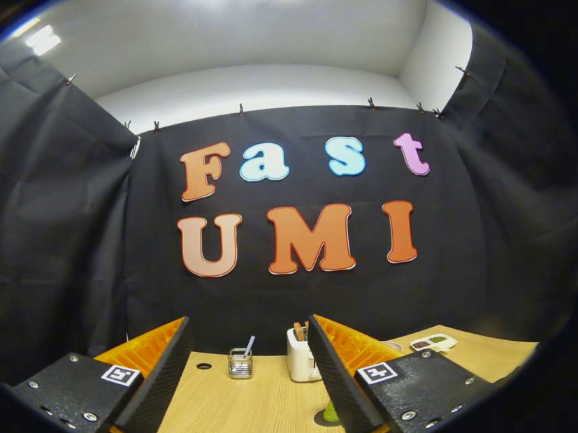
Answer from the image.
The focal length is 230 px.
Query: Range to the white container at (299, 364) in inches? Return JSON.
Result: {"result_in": 18.8}
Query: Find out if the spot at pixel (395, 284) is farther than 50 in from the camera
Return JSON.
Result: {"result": false}
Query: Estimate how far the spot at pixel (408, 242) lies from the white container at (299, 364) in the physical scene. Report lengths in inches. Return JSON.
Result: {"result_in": 27.7}
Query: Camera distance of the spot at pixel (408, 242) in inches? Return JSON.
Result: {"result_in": 35.0}
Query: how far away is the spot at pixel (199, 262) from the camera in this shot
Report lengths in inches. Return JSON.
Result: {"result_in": 33.7}
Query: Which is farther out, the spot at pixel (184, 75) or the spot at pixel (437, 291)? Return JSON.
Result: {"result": "spot at pixel (184, 75)"}
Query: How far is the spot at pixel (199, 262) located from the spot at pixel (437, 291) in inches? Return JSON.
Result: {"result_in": 41.6}
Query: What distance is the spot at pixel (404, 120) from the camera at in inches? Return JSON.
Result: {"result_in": 45.6}
